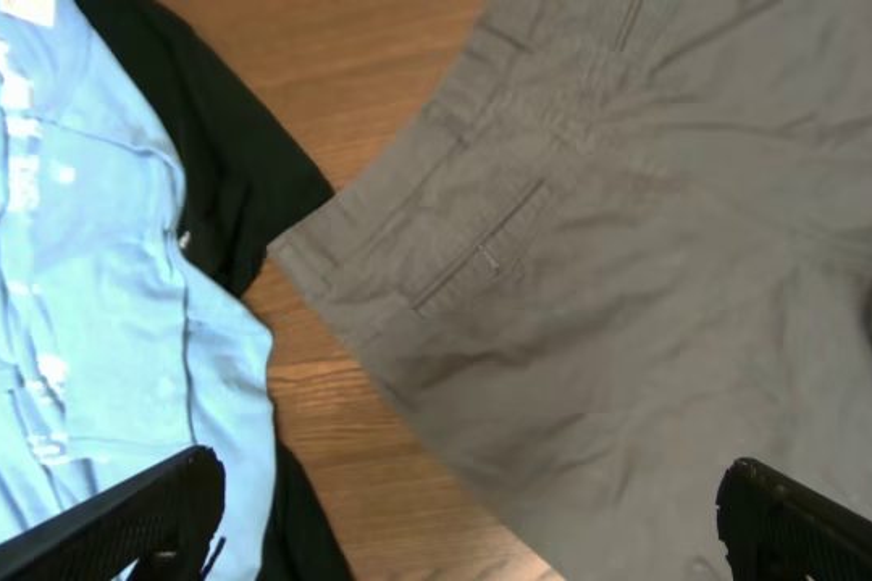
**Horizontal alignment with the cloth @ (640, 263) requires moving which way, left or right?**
right

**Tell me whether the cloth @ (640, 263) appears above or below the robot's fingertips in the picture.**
above

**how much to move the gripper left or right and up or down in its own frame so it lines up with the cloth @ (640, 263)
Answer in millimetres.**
118 mm right, 74 mm down

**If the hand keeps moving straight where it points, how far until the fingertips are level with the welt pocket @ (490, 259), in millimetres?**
roughly 282 mm

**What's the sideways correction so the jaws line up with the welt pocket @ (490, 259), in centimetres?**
1.1 cm right

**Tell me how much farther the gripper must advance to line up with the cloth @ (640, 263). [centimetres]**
roughly 27.3 cm

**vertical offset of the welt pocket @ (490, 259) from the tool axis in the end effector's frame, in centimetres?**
7.4 cm down

